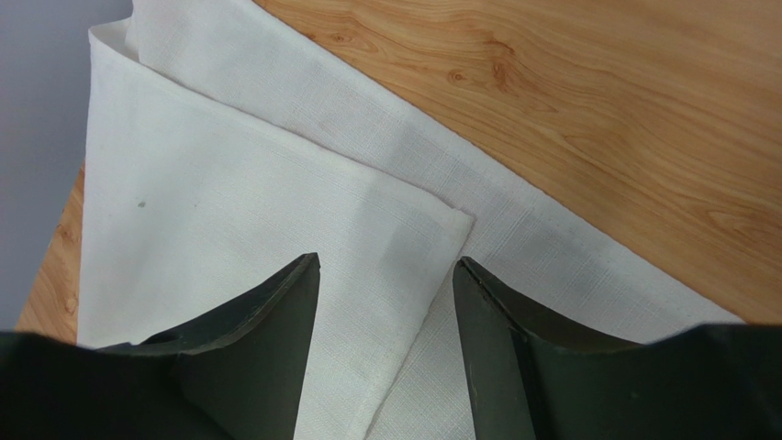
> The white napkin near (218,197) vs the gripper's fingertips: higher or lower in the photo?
Higher.
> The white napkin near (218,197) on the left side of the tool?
Yep.
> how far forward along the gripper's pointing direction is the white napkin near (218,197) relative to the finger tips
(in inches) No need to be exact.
3
